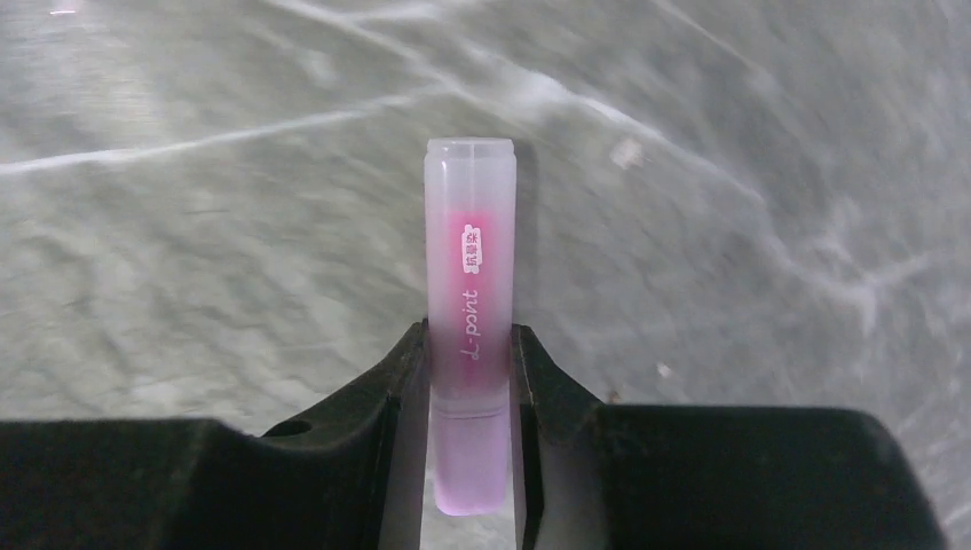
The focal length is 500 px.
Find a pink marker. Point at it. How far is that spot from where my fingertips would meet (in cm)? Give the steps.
Where the fingertips would meet: pixel (475, 335), depth ≈ 14.9 cm
Pink marker: pixel (470, 163), depth ≈ 12.3 cm
Forward = object depth - fingertip depth = 12.3 - 14.9 = -2.6 cm
Right of the fingertips ≈ 0.0 cm
Down from the fingertips ≈ -4.6 cm
Straight-line distance = √(forward² + right² + down²) = √((-2.6)² + 0.0² + (-4.6)²) = 5.3 cm
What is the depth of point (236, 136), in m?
0.125
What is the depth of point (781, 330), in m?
0.173
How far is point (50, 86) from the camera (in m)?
0.116
